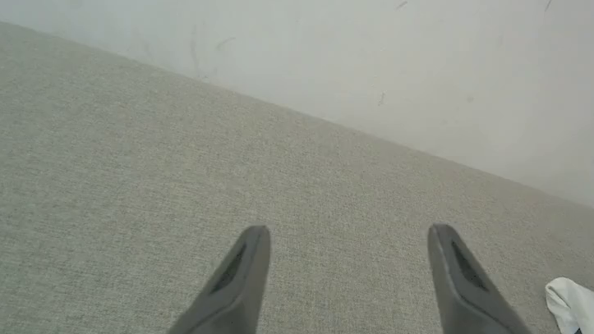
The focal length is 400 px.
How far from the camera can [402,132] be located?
0.62m

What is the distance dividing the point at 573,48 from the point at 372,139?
34.0cm

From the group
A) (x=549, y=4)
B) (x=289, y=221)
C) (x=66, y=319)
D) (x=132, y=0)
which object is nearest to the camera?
(x=66, y=319)

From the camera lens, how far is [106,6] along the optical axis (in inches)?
21.73

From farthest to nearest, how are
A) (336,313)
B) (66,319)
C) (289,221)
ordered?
(289,221) > (336,313) > (66,319)

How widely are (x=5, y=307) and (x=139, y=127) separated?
6.51 inches

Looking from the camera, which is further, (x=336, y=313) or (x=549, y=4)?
(x=549, y=4)

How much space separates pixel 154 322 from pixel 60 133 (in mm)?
165

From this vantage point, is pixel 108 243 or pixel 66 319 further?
pixel 108 243

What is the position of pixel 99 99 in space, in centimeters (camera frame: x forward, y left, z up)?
(35.4, 15.7, 5.4)

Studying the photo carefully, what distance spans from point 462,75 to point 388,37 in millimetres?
124

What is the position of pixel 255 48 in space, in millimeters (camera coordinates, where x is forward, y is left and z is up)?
(564, 54, 160)

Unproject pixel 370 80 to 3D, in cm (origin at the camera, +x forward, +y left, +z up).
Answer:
(57.3, -10.6, 12.4)

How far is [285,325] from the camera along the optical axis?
22.1cm

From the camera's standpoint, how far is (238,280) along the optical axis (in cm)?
8.4

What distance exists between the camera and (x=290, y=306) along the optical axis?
0.757 feet

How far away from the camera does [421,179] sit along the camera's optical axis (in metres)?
0.39

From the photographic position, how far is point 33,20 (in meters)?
0.57

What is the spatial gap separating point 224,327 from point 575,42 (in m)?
0.62

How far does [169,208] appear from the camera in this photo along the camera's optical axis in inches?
10.59

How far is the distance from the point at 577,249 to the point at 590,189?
40.0 centimetres

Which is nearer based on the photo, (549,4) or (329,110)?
(549,4)

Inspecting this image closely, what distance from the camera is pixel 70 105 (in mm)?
335
